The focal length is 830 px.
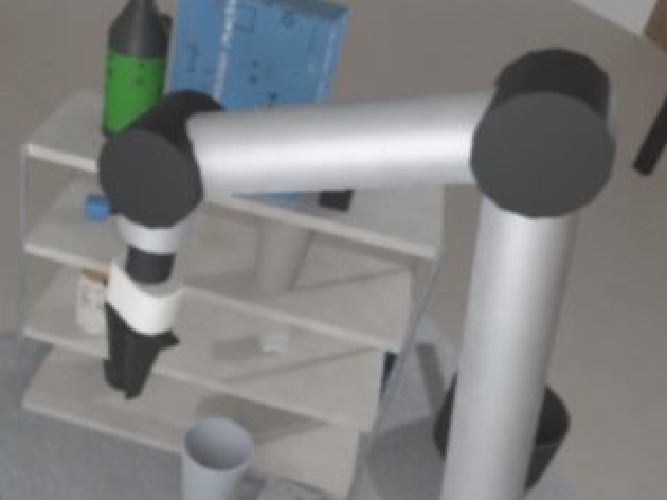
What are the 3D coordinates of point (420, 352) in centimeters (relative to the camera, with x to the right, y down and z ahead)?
(14.3, 17.2, 142.0)

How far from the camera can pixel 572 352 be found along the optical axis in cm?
282.6

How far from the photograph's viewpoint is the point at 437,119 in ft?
1.773

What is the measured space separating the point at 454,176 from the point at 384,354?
24.90 inches

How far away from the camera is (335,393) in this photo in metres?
1.069

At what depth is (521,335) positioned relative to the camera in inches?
23.30

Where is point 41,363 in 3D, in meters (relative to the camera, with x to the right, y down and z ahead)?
(-0.431, 0.168, 1.185)

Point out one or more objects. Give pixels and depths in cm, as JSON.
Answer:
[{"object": "bottle", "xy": [134, 58], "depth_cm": 87.0}]

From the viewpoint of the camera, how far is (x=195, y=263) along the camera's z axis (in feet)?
3.282

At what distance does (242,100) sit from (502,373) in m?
0.408

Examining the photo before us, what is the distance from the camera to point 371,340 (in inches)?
38.04

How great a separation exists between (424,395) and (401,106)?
2.786 feet

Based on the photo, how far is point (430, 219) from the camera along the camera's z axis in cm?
94.2

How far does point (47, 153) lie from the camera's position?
0.888m
